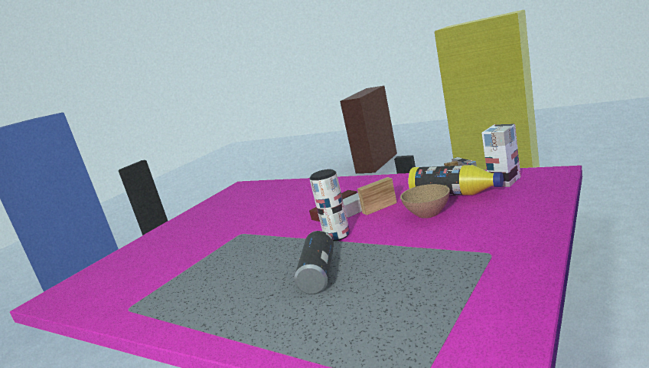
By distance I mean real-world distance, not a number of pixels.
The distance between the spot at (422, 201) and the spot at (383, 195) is 3 in.
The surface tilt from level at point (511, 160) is 90 deg.
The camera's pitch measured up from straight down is 73 deg.
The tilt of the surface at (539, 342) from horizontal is 0 deg.
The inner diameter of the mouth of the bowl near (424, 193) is 4 in.
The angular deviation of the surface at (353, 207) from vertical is 0 deg.
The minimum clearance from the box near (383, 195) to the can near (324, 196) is 3 in.
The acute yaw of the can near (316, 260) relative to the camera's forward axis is 10 deg.
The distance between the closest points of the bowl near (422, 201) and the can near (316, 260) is 7 in.
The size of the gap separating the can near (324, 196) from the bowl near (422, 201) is 4 in.
